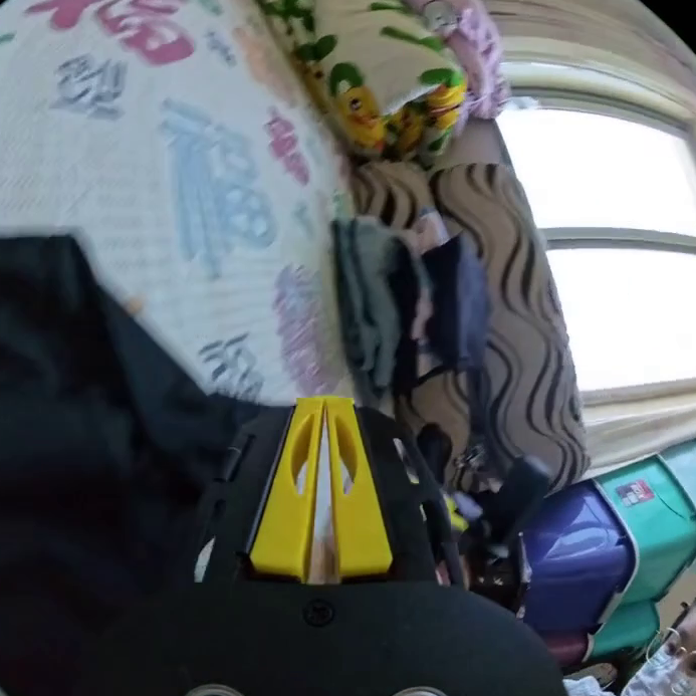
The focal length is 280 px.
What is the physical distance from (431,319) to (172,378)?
0.48 m

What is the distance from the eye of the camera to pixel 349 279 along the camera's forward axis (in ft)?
1.78

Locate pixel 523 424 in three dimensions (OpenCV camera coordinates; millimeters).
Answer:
(595, 233, 824)

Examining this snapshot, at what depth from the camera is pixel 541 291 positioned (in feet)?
2.64

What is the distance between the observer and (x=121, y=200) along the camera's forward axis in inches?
5.69

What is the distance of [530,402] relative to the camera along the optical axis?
2.681ft

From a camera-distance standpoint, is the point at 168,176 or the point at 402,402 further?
the point at 402,402

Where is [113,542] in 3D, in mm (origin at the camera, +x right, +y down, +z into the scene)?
(-127, 101, 93)

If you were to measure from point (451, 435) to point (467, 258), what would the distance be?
0.61 metres

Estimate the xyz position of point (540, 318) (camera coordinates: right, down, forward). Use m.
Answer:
(0.626, -0.113, 0.807)

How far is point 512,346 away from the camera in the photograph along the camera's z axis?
82.3cm

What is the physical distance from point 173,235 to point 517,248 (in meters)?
0.94

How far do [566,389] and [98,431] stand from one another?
1.13 m

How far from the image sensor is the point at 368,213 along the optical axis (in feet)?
2.65

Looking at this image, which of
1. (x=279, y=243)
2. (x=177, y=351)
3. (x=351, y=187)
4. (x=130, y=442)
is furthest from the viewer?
(x=351, y=187)

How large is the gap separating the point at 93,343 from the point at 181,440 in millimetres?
81

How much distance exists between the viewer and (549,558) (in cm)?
58.5

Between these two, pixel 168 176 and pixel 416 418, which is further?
pixel 416 418

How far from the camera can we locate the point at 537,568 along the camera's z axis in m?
0.57

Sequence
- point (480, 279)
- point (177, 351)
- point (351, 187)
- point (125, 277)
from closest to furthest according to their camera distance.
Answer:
point (125, 277) → point (177, 351) → point (480, 279) → point (351, 187)

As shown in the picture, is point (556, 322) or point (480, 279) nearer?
point (480, 279)

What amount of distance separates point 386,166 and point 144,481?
990mm

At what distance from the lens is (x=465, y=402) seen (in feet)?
2.90
